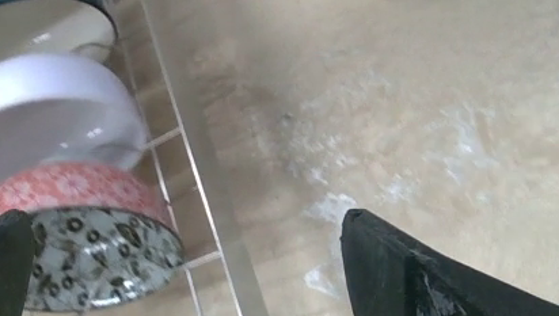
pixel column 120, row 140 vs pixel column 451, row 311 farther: pixel column 120, row 140
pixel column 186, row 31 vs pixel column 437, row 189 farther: pixel column 186, row 31
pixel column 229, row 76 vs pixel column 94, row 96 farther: pixel column 229, row 76
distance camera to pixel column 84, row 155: 0.31 meters
